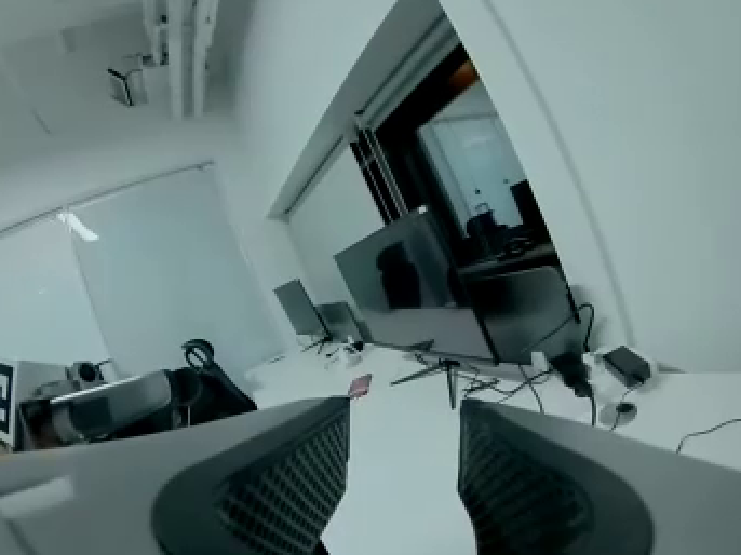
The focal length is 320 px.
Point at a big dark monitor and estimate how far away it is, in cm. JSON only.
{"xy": [398, 273], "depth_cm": 81.7}
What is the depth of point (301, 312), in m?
1.940
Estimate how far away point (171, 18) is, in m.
1.334
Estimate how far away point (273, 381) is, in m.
1.647
